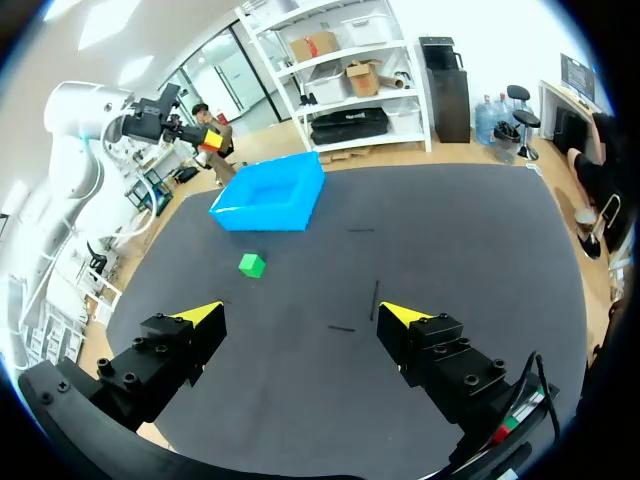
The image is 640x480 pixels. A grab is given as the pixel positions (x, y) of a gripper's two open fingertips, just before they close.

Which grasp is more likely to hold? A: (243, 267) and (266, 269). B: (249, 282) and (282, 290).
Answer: A

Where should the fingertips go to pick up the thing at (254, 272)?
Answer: [[246, 285], [260, 252]]

